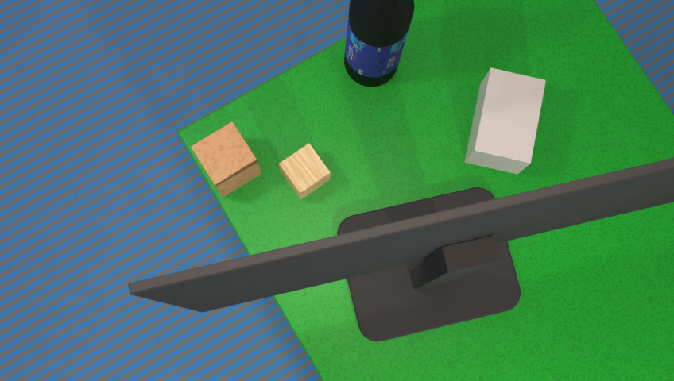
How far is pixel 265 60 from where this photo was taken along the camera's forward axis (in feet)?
5.69

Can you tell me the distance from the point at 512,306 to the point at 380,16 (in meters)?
0.42

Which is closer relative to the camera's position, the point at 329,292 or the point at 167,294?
the point at 167,294

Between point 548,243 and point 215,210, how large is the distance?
820 millimetres

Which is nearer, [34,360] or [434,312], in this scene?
[434,312]

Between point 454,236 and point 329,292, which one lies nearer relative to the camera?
point 454,236

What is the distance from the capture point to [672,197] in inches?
33.63

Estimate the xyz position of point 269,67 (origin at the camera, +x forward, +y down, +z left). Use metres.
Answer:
(1.732, -0.272, 0.149)

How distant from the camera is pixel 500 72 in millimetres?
1025

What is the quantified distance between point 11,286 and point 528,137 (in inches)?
45.07

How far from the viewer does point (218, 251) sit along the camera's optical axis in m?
1.65

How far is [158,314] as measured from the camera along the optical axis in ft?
5.33

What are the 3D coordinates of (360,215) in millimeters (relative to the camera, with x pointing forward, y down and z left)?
(1045, 33, -31)

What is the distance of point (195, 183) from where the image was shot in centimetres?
167.9

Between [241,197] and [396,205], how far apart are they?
20.9 cm

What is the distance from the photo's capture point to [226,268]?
55.2 centimetres

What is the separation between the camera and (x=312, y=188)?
103.8 centimetres
